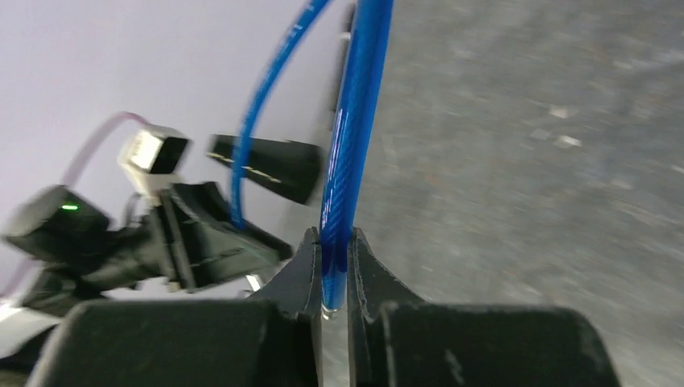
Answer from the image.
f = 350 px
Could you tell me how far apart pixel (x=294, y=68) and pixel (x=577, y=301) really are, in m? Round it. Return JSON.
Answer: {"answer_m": 0.74}
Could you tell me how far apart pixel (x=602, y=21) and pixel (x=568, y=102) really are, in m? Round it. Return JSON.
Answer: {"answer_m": 0.06}
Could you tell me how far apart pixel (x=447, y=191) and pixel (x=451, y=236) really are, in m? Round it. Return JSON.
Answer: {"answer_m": 0.04}
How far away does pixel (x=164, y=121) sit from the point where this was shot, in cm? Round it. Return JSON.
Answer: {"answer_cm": 73}
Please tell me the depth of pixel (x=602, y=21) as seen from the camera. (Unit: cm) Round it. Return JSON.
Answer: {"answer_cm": 23}
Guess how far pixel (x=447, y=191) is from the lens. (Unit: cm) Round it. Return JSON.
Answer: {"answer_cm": 32}
